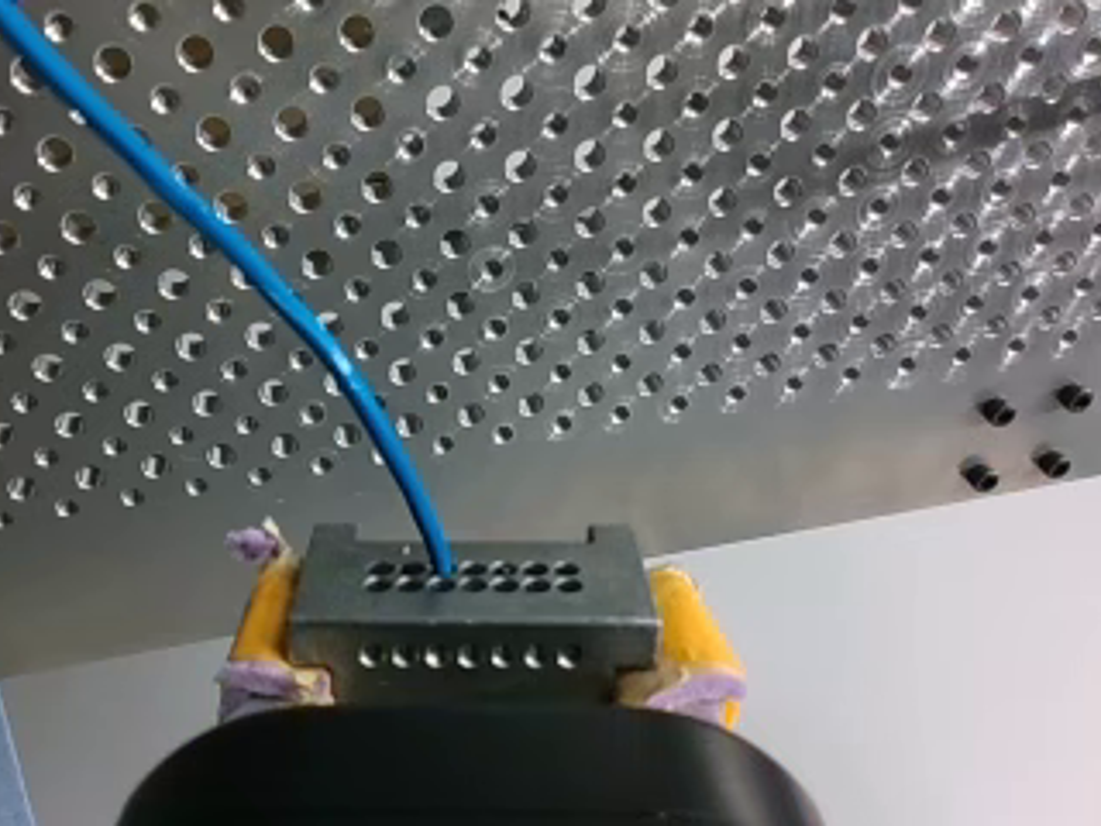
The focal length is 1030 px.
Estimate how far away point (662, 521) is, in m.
0.38
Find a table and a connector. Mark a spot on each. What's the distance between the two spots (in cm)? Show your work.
Table: pixel (799, 259), depth: about 32.2 cm
Connector: pixel (469, 604), depth: about 12.5 cm
Gap across the image: about 12.9 cm
Depth gap = 32.2 - 12.5 = 19.7 cm
Total distance = sqrt(gap across the image^2 + depth gap^2) = sqrt(12.9^2 + 19.7^2) = 23.5 cm
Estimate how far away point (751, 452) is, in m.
0.36
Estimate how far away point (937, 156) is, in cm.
31.0
